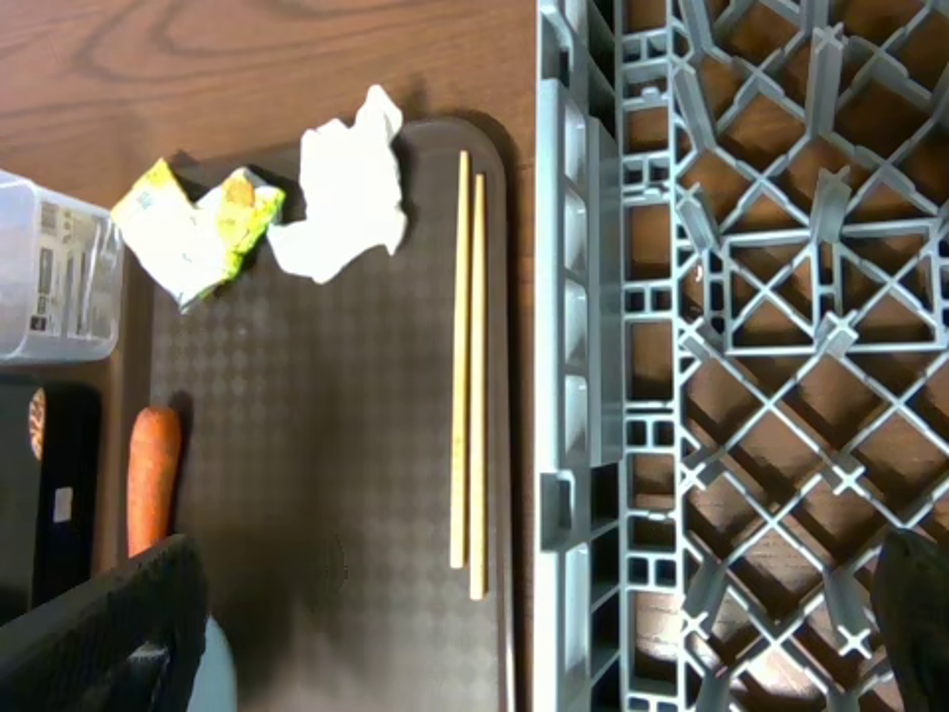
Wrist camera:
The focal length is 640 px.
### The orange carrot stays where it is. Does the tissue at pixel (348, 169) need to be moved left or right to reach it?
left

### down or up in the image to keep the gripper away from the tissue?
down

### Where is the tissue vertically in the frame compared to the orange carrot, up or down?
up

